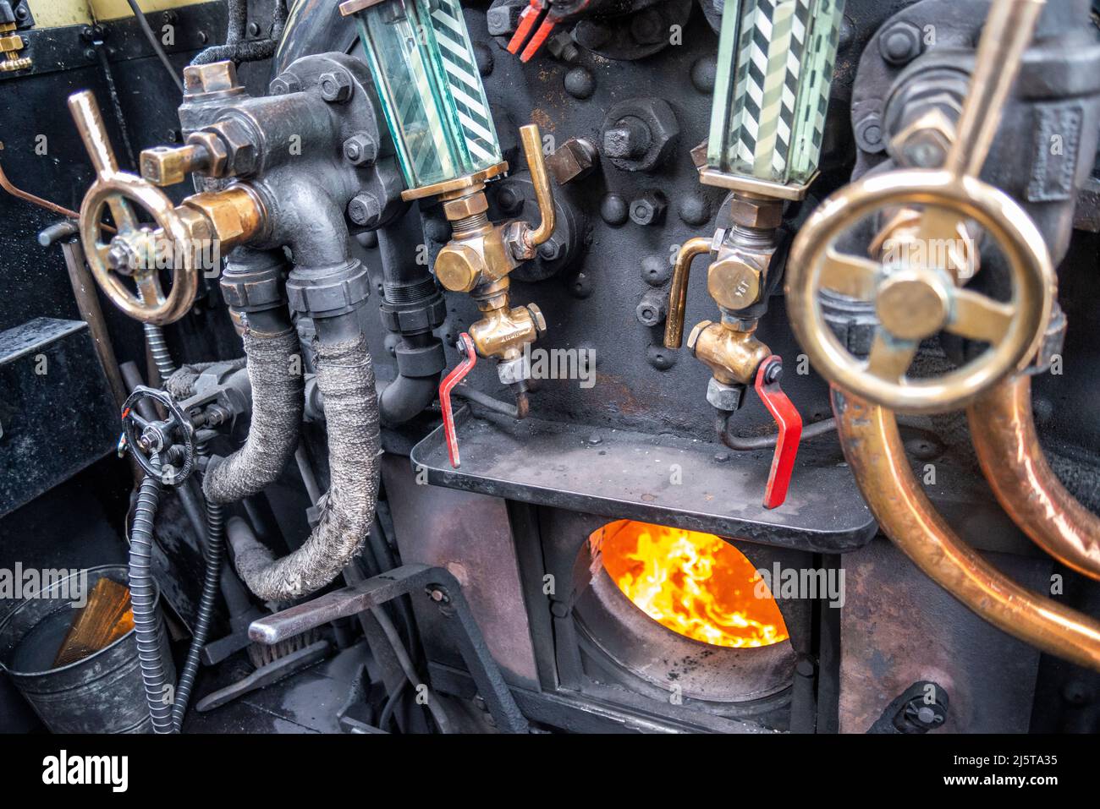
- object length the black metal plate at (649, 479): 1.6ft
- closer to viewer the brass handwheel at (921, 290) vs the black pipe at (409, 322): the brass handwheel
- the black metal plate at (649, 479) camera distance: 4.6ft
